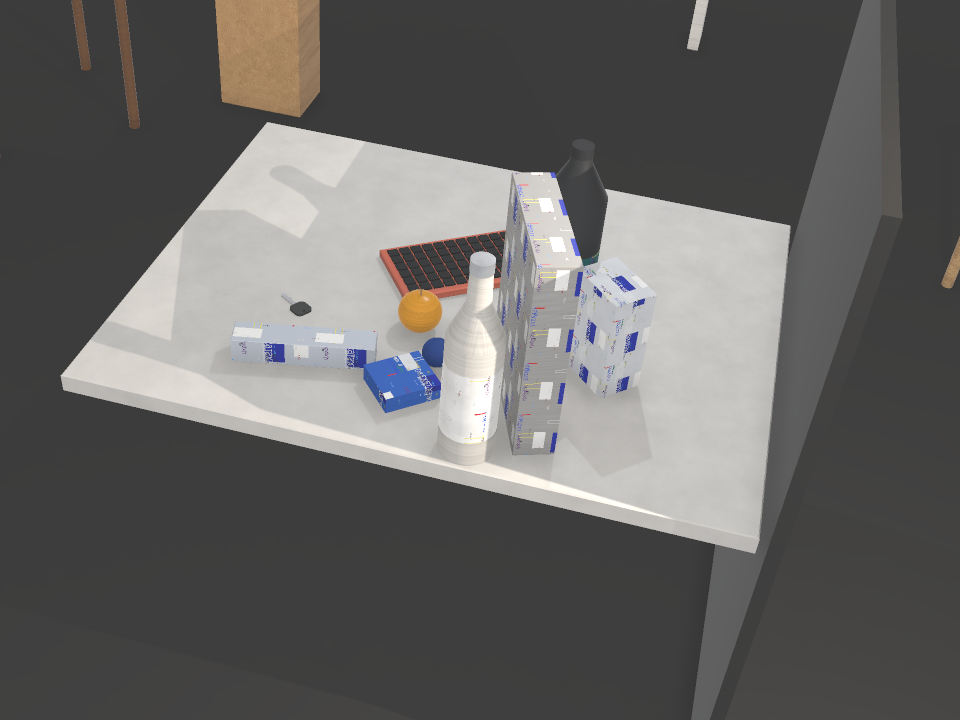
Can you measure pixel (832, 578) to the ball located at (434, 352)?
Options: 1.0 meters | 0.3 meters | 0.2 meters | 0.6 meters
1.0 meters
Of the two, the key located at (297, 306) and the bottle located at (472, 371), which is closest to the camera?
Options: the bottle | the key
the bottle
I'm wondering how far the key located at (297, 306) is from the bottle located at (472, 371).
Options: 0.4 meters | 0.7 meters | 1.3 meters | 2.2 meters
0.4 meters
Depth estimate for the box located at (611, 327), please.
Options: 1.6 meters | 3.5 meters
1.6 meters
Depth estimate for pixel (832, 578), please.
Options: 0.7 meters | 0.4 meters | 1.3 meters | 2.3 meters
2.3 meters
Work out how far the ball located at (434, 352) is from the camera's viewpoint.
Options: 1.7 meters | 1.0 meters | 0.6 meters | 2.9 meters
1.7 meters
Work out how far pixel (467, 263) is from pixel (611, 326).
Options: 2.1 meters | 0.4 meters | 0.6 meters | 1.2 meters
0.4 meters
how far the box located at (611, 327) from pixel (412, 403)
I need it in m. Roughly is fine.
0.3 meters.
